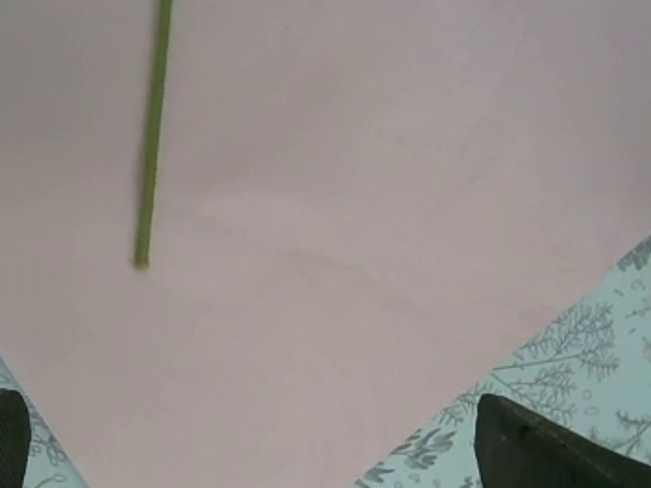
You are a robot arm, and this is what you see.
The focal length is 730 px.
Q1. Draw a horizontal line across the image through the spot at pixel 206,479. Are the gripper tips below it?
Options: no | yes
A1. no

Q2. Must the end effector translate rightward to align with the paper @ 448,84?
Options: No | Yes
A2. Yes

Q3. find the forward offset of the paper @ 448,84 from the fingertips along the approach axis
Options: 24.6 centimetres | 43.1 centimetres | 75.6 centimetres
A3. 24.6 centimetres

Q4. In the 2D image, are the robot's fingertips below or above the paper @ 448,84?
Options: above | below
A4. below

